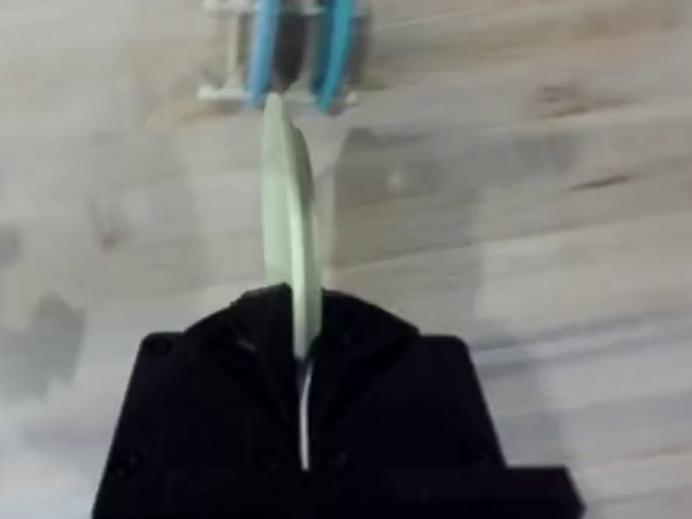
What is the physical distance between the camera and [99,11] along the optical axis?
46.1 cm

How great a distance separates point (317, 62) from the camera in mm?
458

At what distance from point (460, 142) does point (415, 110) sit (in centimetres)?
4.4

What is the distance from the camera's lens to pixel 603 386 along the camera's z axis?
0.497 metres

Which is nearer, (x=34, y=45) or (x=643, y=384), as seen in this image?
(x=34, y=45)

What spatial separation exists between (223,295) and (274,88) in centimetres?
17.4

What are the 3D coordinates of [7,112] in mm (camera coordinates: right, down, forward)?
(-284, -124, 464)

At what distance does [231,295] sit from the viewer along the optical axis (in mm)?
482

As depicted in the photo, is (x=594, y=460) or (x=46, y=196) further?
(x=594, y=460)

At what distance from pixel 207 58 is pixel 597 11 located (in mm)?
311

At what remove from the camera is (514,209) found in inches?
19.08

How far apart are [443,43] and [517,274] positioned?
0.196 meters

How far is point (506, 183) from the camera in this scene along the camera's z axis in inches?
19.01

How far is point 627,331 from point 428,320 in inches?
6.31

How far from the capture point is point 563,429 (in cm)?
49.8

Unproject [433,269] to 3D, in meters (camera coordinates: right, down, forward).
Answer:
(0.071, 0.008, 0.486)

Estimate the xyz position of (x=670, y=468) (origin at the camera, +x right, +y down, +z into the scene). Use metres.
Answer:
(0.265, 0.172, 0.503)

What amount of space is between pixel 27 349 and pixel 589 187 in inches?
19.17

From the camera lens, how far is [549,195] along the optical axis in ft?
1.590

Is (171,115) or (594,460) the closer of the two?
(171,115)

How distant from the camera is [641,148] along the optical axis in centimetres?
48.5
